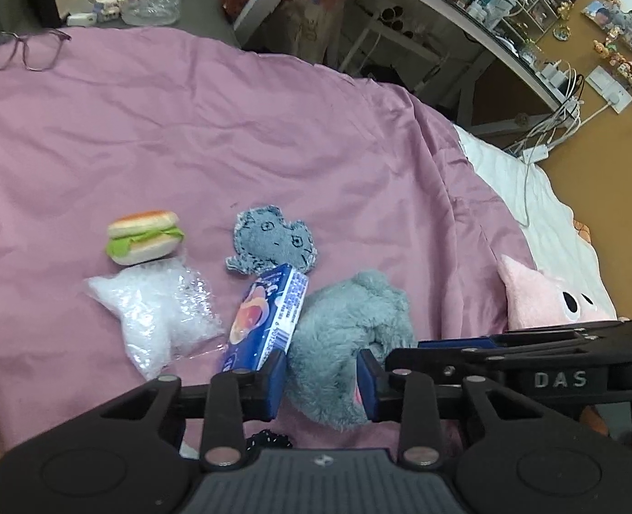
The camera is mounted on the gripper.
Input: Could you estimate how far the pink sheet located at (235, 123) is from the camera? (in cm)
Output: I'd say 34 cm.
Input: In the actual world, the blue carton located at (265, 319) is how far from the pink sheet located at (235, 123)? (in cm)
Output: Just about 25 cm.
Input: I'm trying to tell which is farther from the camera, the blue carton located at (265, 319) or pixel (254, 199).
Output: That's pixel (254, 199).
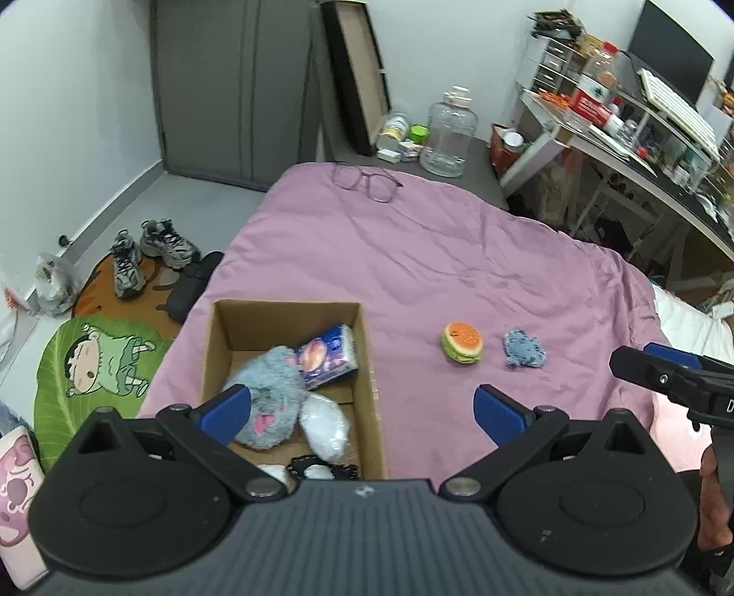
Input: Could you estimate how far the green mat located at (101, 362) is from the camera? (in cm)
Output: I'd say 77 cm.
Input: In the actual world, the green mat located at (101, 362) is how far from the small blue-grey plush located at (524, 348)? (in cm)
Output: Just about 105 cm.
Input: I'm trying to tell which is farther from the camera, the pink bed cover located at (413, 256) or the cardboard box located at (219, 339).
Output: That's the pink bed cover.
